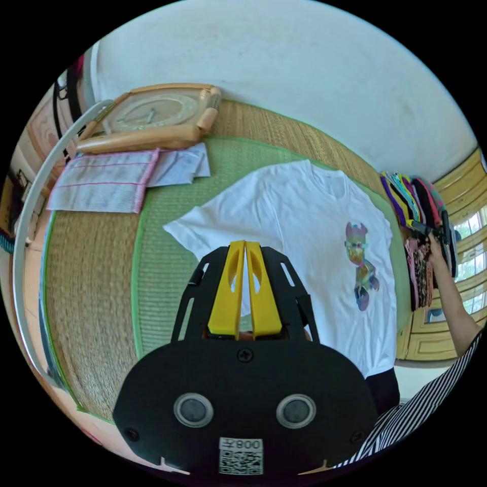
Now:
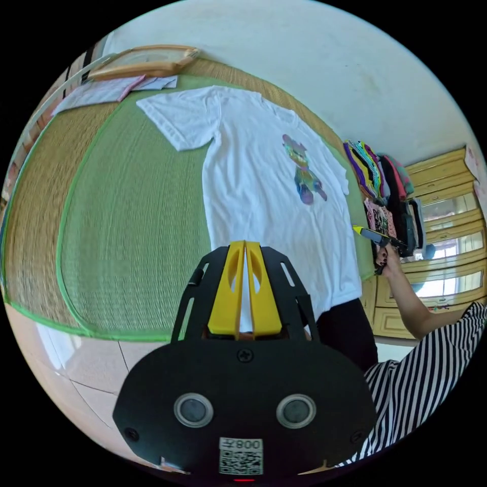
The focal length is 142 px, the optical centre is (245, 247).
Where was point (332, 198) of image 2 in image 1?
[382, 277]
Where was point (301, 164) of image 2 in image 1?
[359, 259]
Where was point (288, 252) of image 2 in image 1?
hidden
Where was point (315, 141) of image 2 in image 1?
[365, 204]
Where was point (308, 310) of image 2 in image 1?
on the gripper
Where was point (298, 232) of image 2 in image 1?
[352, 343]
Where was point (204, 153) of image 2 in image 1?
hidden
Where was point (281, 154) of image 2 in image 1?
[344, 262]
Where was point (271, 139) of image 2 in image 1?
[334, 242]
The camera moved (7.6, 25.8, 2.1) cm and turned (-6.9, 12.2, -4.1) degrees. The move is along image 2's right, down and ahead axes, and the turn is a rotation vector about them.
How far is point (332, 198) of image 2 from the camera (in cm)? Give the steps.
Match in image 1: (382, 277)
Lens distortion: too large to triangulate
Estimated depth ≈ 42.0 cm
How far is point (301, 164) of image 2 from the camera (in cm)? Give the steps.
Match in image 1: (359, 259)
Lens distortion: too large to triangulate
Estimated depth ≈ 36.5 cm
